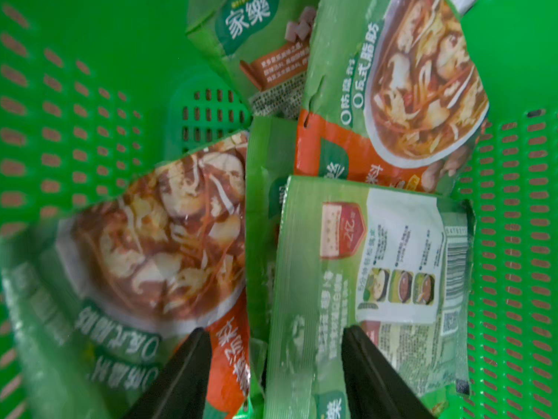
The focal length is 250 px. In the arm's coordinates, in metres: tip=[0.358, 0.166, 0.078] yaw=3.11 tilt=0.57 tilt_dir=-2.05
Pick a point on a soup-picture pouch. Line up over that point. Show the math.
Soup-picture pouch: at (165, 244)
Spot straight below the gripper: (277, 335)
Offset right in the picture ≈ -0.044 m
Offset up in the picture ≈ 0.035 m
Picture right, in the arm's axes = (cos(yaw), sin(yaw)) = (cos(3.11), sin(3.11)) = (-1.000, 0.032)
Picture up, in the arm's axes = (-sin(yaw), cos(yaw)) = (-0.032, -1.000)
Move = offset right * picture right + offset up * picture up = -0.044 * (-1.000, 0.032) + 0.035 * (-0.032, -1.000) = (0.043, -0.036) m
Goal = tip + move = (0.358, 0.166) + (0.043, -0.036) = (0.401, 0.130) m
Distance to move = sqrt(0.043^2 + (-0.036)^2) = 0.056 m
Lined up before moving (within 0.02 m)? 0.056 >= 0.02, so no
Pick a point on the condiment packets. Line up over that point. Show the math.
Condiment packets: at (378, 259)
Spot straight below the gripper: (277, 335)
Offset right in the picture ≈ 0.054 m
Offset up in the picture ≈ 0.026 m
Picture right, in the arm's axes = (cos(yaw), sin(yaw)) = (cos(3.11), sin(3.11)) = (-1.000, 0.032)
Picture up, in the arm's axes = (-sin(yaw), cos(yaw)) = (-0.032, -1.000)
Move = offset right * picture right + offset up * picture up = 0.054 * (-1.000, 0.032) + 0.026 * (-0.032, -1.000) = (-0.055, -0.024) m
Goal = tip + move = (0.358, 0.166) + (-0.055, -0.024) = (0.303, 0.142) m
Distance to move = sqrt((-0.055)^2 + (-0.024)^2) = 0.060 m
Lined up before moving (within 0.02 m)? 0.060 >= 0.02, so no
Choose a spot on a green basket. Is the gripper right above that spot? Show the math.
Green basket: at (69, 116)
Spot straight below the gripper: (277, 335)
Offset right in the picture ≈ -0.072 m
Offset up in the picture ≈ 0.076 m
Picture right, in the arm's axes = (cos(yaw), sin(yaw)) = (cos(3.11), sin(3.11)) = (-1.000, 0.032)
Picture up, in the arm's axes = (-sin(yaw), cos(yaw)) = (-0.032, -1.000)
Move = offset right * picture right + offset up * picture up = -0.072 * (-1.000, 0.032) + 0.076 * (-0.032, -1.000) = (0.070, -0.078) m
Goal = tip + move = (0.358, 0.166) + (0.070, -0.078) = (0.428, 0.088) m
Distance to move = sqrt(0.070^2 + (-0.078)^2) = 0.105 m
Lined up (within 0.02 m)? 0.105 >= 0.02, so no
